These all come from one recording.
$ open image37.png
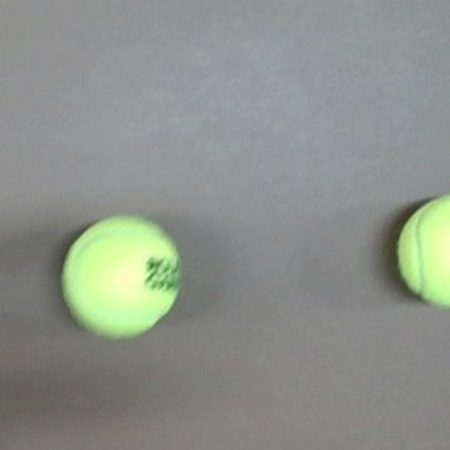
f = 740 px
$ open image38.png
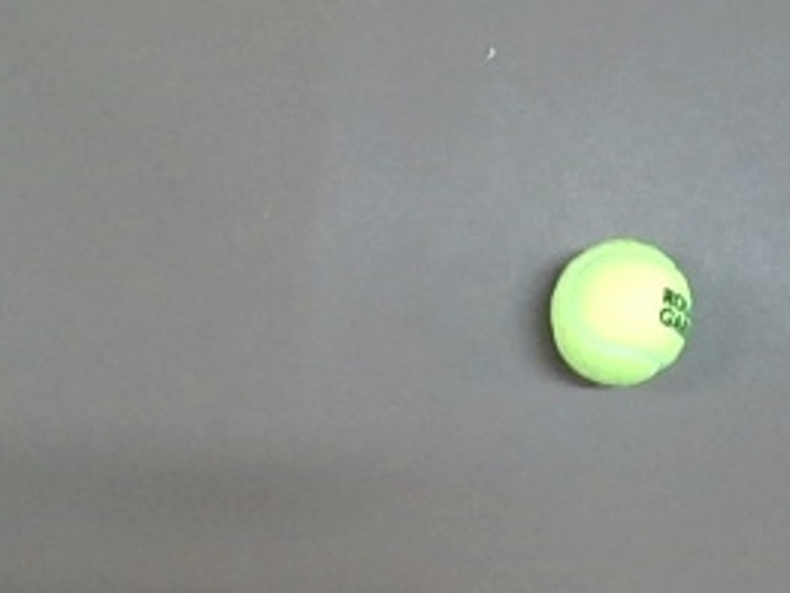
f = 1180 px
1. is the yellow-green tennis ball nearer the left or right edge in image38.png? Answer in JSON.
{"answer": "right"}
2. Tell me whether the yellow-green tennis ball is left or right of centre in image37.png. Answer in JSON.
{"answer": "left"}
